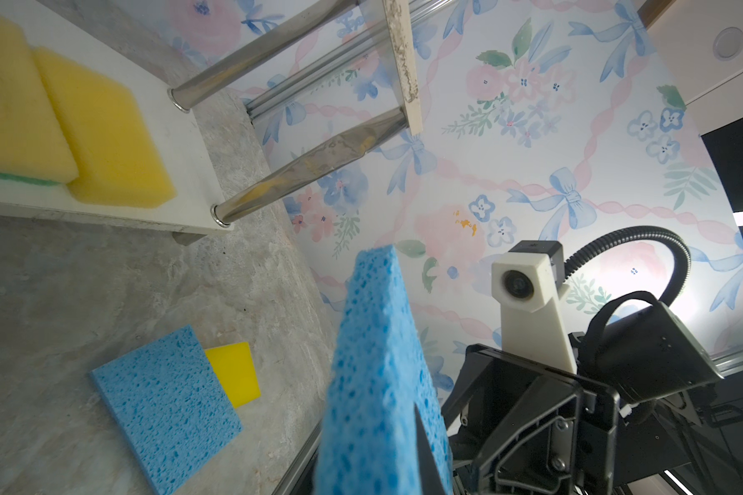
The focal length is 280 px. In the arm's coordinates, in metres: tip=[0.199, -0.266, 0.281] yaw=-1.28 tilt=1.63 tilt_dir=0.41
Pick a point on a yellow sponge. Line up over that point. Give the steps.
Yellow sponge: pixel (123, 178)
Spot straight below the gripper: below the image
Error right in the image ≈ -0.156 m
Error up in the image ≈ 0.173 m
Image right, in the arm's axes = (cos(yaw), sin(yaw)) = (cos(-1.28), sin(-1.28)) = (0.287, -0.958)
Image up, in the arm's axes = (-sin(yaw), cos(yaw)) = (0.958, 0.287)
Move = error right × image right + error up × image up = -0.156 × (0.287, -0.958) + 0.173 × (0.958, 0.287) = (0.121, 0.199) m
Target = tip + move = (0.199, -0.266) + (0.121, 0.199) = (0.320, -0.067) m
Distance to move = √(0.121² + 0.199²) = 0.233 m
Already lined up (within 0.02 m)? 0.233 ≥ 0.02, so no
